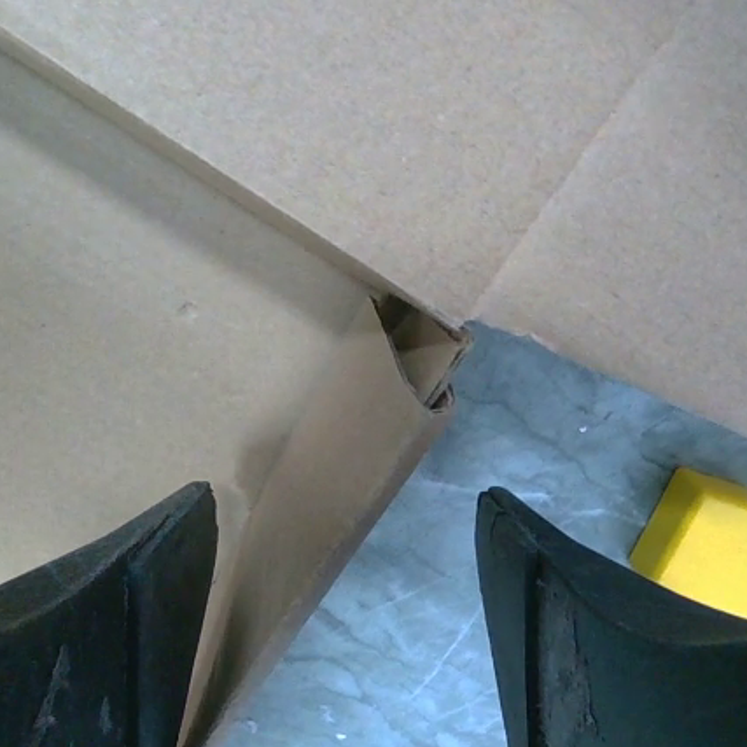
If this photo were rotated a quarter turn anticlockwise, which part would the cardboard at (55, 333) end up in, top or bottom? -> Bottom
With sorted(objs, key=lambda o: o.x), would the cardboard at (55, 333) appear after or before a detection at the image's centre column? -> Before
